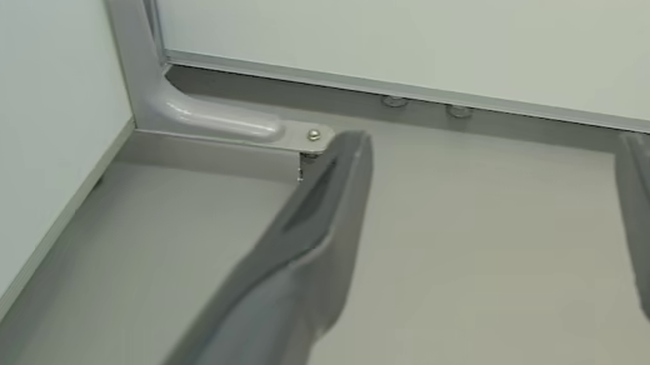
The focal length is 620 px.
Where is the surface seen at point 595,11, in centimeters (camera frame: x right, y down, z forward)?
(30.8, -19.7, 64.2)

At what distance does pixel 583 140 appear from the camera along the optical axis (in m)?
0.812

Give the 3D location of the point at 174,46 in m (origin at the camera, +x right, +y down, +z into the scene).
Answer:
(-0.178, -0.169, 0.795)

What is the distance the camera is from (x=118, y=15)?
0.614 m

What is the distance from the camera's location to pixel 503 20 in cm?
67.5

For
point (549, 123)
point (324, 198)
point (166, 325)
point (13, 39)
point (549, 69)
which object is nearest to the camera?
point (324, 198)

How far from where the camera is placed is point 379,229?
2.315 feet

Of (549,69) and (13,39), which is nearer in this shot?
(13,39)

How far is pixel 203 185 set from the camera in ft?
2.477

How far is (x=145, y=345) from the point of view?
24.26 inches

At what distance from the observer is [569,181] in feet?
2.476

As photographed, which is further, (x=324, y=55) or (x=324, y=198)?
(x=324, y=55)

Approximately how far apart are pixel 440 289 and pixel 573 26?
33.7 centimetres

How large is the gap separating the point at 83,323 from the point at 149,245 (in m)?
0.097

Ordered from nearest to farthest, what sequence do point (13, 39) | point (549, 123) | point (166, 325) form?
1. point (13, 39)
2. point (166, 325)
3. point (549, 123)

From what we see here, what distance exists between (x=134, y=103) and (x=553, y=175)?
19.64 inches

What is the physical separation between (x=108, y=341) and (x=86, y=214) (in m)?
0.164

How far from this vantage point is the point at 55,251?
69.5cm

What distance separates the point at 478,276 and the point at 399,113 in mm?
287

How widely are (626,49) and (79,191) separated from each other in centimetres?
60.2

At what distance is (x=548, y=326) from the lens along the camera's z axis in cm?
61.2

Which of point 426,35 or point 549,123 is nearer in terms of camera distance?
point 426,35

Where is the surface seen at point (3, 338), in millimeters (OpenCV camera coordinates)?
(-277, 134, 629)
